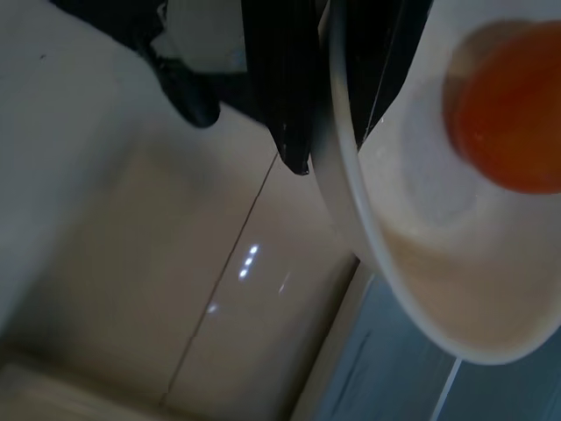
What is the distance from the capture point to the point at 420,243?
131mm

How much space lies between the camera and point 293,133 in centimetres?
7.7

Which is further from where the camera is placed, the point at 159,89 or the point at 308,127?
the point at 159,89

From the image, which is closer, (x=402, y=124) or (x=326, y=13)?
(x=326, y=13)

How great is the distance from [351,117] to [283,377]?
79.1 cm

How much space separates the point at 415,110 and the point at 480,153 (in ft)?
0.09

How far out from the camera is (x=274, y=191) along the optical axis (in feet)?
2.26

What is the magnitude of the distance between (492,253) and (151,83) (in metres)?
0.59

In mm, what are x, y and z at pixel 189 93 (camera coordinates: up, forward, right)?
(209, 589, -155)

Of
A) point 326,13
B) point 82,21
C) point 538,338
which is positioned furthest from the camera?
point 82,21

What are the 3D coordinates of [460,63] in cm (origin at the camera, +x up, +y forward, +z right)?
(5.7, 12.9, 6.7)

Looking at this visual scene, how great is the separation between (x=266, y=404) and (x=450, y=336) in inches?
30.93

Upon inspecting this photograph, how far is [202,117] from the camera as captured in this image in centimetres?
61.7

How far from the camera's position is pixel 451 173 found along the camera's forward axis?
0.14m

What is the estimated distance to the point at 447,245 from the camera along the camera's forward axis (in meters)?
0.13

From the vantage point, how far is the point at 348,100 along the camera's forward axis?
0.07 meters

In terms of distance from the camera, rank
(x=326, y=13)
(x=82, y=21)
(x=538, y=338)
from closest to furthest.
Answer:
1. (x=326, y=13)
2. (x=538, y=338)
3. (x=82, y=21)

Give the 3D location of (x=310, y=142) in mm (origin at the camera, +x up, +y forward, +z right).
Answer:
(17, 81, 7)

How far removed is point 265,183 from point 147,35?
1.044ft

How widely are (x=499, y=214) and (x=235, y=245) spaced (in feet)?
1.87

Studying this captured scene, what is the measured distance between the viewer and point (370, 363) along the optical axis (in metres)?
0.62

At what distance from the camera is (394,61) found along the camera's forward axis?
0.07 metres

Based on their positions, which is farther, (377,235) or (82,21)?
(82,21)
